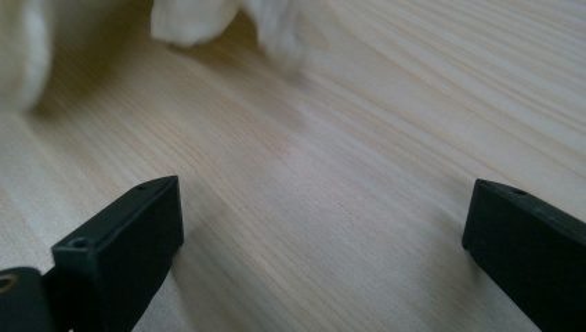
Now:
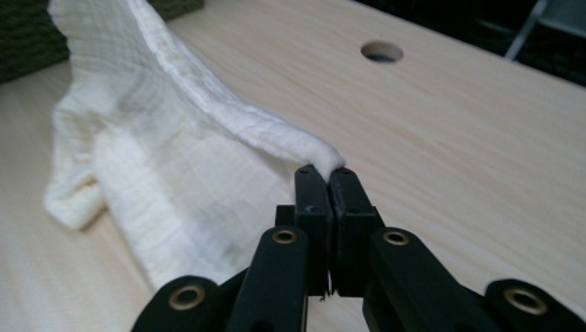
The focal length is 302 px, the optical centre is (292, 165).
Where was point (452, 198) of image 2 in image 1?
out of view
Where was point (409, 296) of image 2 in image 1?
on the gripper
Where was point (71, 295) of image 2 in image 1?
[171, 149]
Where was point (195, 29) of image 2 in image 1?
out of view
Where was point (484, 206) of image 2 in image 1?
out of view
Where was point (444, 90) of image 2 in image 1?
out of view
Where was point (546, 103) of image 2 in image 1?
out of view
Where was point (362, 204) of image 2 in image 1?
on the gripper
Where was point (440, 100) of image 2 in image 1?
out of view
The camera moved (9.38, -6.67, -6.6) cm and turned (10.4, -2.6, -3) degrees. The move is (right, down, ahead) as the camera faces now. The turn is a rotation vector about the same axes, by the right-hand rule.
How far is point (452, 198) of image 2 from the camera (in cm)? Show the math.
In image 1: out of view, so can't triangulate
Estimated depth ≈ 21.8 cm
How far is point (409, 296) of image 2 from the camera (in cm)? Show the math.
In image 1: it moves with the camera, so can't triangulate
Estimated depth ≈ 5.2 cm
